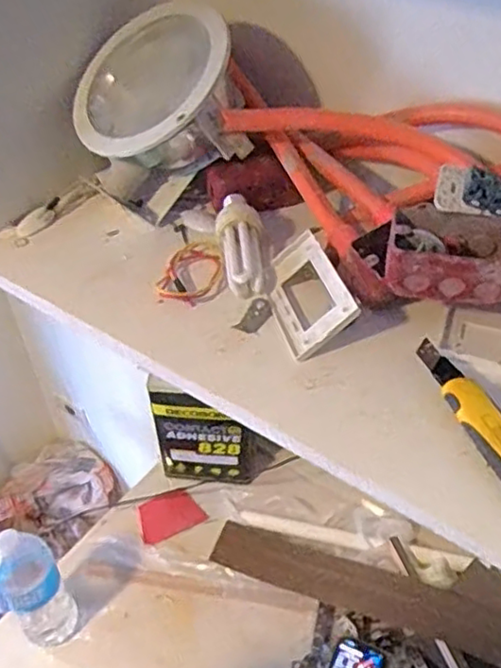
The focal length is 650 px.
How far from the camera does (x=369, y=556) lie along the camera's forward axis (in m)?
1.03

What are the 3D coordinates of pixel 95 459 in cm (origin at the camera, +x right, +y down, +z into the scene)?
(-44.6, 36.2, 191.1)

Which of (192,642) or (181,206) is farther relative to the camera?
(192,642)

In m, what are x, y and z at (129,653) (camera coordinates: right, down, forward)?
(-0.179, 0.472, 0.986)

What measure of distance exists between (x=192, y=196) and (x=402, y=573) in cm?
66.6

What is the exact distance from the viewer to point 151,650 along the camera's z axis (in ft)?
3.23

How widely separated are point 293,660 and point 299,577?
0.12m

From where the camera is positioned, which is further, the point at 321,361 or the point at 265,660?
the point at 265,660

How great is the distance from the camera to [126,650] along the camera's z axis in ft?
3.24

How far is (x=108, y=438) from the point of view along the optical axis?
6.216ft

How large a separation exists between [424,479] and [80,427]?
1.54 metres

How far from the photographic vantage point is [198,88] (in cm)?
59.7

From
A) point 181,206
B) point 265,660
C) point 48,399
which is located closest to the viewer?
point 181,206

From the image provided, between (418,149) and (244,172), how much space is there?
18.8 cm

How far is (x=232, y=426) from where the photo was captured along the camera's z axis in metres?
1.07

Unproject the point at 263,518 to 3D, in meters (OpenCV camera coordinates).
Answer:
(0.022, 0.312, 1.111)

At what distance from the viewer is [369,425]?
499 millimetres

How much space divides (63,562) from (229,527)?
28.2 cm

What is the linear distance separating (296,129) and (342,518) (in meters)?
0.69

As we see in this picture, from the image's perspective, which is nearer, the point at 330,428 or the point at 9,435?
the point at 330,428

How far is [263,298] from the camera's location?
60.1 centimetres

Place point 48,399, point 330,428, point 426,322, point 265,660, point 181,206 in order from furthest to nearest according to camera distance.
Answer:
point 48,399 > point 265,660 > point 181,206 > point 426,322 > point 330,428

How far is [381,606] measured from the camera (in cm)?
97.3
